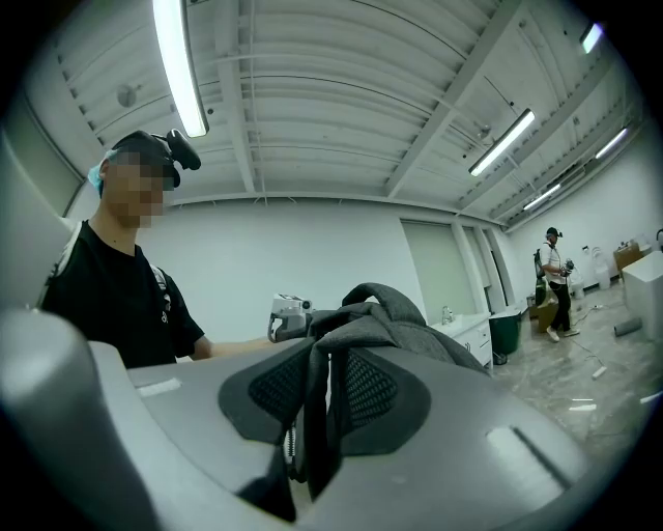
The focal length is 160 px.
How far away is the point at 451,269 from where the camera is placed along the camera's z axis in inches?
98.00

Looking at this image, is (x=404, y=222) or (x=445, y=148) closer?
(x=445, y=148)

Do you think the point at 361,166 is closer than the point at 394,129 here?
No

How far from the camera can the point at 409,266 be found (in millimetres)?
2061

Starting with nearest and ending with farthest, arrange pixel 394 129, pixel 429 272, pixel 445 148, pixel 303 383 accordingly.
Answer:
pixel 303 383 < pixel 394 129 < pixel 445 148 < pixel 429 272

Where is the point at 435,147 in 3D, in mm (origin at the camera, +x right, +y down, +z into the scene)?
(1353, -1464, 1480)

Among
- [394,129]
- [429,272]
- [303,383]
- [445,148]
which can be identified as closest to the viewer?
[303,383]

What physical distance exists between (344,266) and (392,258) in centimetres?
70.2

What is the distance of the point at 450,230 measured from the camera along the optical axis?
2.849 metres

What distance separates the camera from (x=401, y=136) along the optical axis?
4.527 feet

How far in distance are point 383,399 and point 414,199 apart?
2865 millimetres

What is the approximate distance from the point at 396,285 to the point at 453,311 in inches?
54.82

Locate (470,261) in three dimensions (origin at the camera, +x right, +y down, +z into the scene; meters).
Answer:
(2.827, -0.034, 2.481)

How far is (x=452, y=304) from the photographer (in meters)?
2.235

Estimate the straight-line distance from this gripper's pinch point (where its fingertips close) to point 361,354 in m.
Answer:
0.036

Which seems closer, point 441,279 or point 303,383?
point 303,383

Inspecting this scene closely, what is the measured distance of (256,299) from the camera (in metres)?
1.527

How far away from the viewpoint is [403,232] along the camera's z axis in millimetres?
2247

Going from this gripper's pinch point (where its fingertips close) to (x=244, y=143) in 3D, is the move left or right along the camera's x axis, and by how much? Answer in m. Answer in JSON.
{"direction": "left", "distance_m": 0.773}

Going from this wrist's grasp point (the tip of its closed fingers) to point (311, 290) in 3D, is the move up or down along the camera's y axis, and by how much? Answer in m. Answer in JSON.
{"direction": "down", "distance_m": 0.243}

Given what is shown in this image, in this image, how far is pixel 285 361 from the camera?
75mm

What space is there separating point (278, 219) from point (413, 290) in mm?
2002

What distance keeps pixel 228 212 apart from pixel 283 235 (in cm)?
82.4

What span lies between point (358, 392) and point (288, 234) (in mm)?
1866

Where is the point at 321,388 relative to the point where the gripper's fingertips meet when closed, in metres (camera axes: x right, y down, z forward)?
(0.002, 0.035, -0.013)

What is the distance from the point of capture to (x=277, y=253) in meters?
1.727

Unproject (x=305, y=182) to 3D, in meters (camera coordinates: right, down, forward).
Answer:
(-0.301, -1.050, 1.869)
